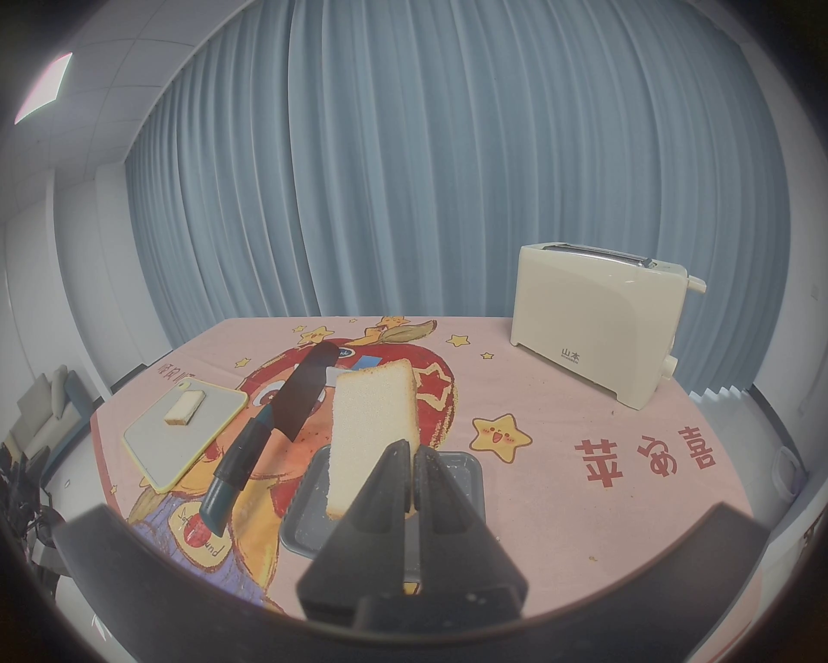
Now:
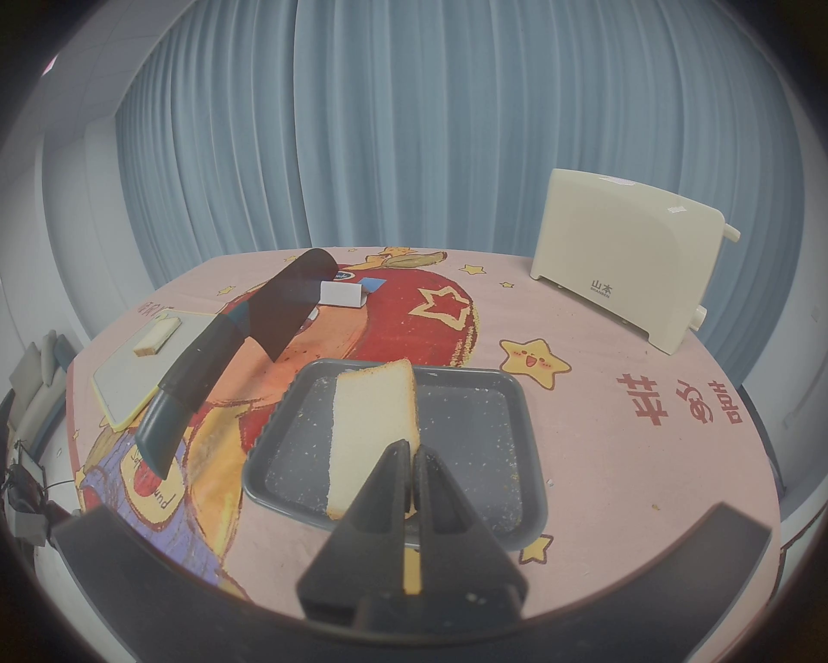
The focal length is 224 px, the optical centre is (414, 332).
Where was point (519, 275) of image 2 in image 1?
[500, 342]
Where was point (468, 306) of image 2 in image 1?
[450, 384]
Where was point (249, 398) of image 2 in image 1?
[276, 473]
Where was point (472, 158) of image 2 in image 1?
[459, 215]
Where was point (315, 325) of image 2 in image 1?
[324, 407]
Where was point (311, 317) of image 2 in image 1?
[319, 399]
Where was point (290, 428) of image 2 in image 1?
[310, 498]
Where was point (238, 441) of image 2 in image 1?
[271, 507]
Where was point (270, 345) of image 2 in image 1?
[288, 429]
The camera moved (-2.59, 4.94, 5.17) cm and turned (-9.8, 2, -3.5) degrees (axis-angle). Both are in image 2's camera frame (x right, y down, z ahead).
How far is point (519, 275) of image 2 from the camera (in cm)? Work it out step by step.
Same point in image 1: (500, 342)
Lens distortion: too large to triangulate
Depth by eye ≈ 31.8 cm
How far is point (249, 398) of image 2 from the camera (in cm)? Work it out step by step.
Same point in image 1: (276, 473)
Lens distortion: too large to triangulate
Depth by eye ≈ 14.6 cm
